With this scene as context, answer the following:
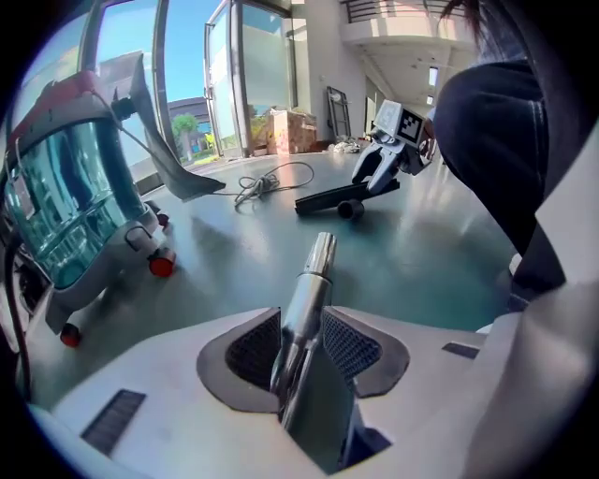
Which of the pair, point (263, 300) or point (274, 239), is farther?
point (274, 239)

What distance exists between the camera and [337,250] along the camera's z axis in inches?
9.07

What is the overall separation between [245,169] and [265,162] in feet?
0.876

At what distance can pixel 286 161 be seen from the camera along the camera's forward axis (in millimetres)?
1063

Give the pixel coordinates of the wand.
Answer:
(314, 272)

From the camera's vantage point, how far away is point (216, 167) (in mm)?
1271

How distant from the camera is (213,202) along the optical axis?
456mm

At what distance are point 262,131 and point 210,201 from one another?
1719mm

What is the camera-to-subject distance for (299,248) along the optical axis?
239 mm

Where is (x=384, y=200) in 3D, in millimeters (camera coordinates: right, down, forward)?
(242, -111, 378)

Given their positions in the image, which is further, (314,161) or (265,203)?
(314,161)

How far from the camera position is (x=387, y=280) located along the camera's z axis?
6.90 inches

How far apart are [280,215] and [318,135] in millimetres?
2318

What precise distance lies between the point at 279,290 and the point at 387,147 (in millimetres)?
326

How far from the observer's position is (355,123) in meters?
2.465

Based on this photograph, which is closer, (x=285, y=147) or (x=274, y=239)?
(x=274, y=239)

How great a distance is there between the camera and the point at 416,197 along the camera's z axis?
0.398m

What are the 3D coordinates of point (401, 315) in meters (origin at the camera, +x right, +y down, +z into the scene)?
(0.116, 0.091, 0.133)
